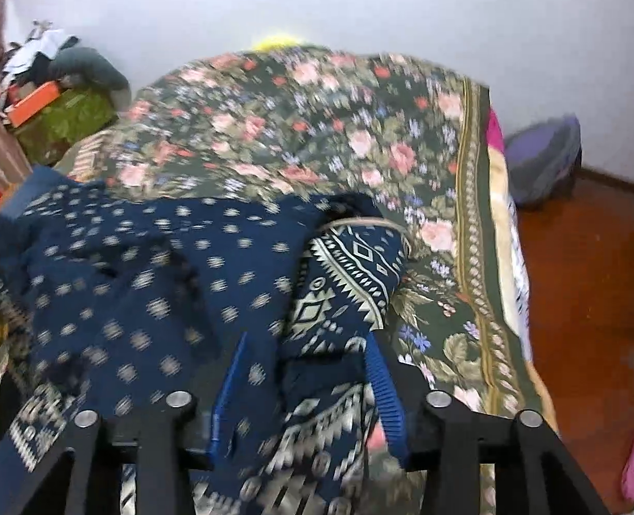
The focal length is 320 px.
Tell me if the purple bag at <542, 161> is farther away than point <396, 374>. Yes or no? Yes.
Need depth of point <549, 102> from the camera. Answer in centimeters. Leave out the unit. 101.6
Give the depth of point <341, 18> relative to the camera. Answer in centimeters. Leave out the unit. 99.6
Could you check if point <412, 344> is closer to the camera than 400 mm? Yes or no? Yes.
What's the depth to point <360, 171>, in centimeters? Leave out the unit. 48.0
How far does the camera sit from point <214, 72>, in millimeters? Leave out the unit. 569
